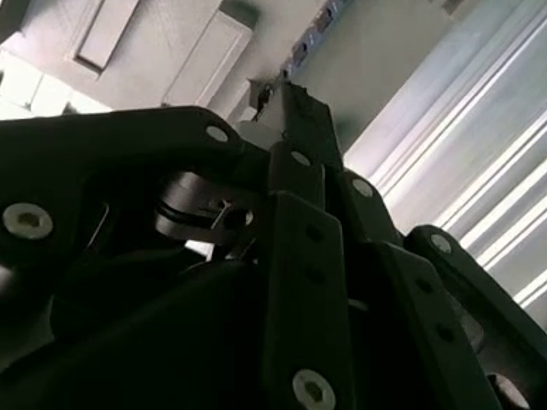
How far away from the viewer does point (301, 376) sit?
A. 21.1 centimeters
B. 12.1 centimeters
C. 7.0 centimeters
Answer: C.
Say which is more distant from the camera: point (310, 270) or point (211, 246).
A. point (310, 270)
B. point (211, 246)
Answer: B.
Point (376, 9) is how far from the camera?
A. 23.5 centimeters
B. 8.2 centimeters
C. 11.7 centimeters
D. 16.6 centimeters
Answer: A.
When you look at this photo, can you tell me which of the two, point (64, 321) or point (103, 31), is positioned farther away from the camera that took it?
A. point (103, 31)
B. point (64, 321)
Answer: A.
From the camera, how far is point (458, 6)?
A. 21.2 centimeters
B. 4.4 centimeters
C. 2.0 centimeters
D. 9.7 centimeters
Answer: A.
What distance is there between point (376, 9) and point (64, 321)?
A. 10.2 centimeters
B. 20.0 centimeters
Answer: B.
